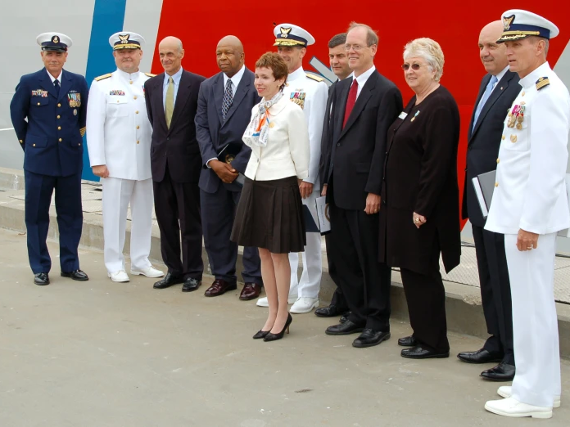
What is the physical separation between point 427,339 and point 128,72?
300 centimetres

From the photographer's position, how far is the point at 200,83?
5283 millimetres

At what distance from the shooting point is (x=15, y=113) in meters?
5.44

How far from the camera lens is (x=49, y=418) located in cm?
317

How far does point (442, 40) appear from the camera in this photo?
17.5 ft

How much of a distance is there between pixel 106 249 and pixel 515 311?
3.37 meters

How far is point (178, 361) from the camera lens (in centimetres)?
385

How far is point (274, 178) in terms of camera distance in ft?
13.5

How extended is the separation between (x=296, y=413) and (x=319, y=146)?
72.3 inches

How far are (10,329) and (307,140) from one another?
205cm

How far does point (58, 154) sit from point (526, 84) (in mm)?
3505

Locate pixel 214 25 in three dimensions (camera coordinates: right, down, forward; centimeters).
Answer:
(-64, -172, 690)

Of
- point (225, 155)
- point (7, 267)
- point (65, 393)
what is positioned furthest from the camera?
point (7, 267)

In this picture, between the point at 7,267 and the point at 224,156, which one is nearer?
the point at 224,156

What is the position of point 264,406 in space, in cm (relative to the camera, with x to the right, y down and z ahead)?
(-9, 84, 327)

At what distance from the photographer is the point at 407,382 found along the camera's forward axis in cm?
353

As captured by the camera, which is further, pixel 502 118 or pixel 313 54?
pixel 313 54

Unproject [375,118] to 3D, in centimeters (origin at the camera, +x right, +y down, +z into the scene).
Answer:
(49, -51, 403)

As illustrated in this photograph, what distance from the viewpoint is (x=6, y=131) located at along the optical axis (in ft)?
29.9

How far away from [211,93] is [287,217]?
137cm

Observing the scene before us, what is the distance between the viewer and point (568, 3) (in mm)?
4715

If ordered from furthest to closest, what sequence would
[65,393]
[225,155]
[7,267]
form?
[7,267] > [225,155] > [65,393]
